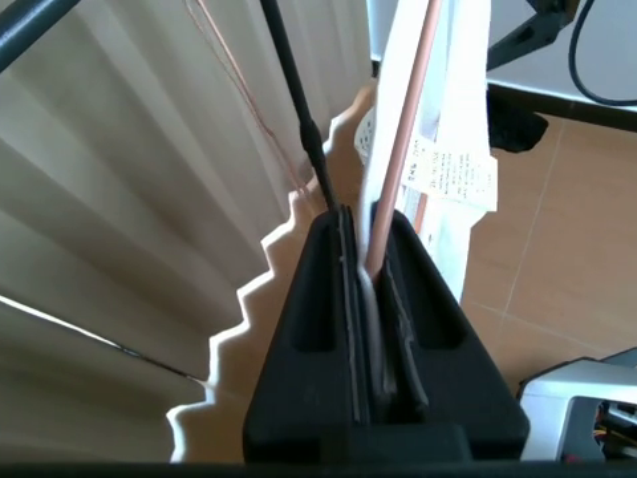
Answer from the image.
Straight-line distance, the surface at (157,138) to the surface at (587,201): 129 centimeters.
The distance between the lens and the surface at (210,306) is 122 centimeters.
The z-distance from the camera to the surface at (633,31) is 117 centimeters.
Of the surface at (129,422) and the surface at (628,166), the one in front from the camera's view is the surface at (129,422).
The camera sees the surface at (587,201) at a depth of 136 centimeters.
The camera's distance to the surface at (157,138) comes out to 82 centimeters.
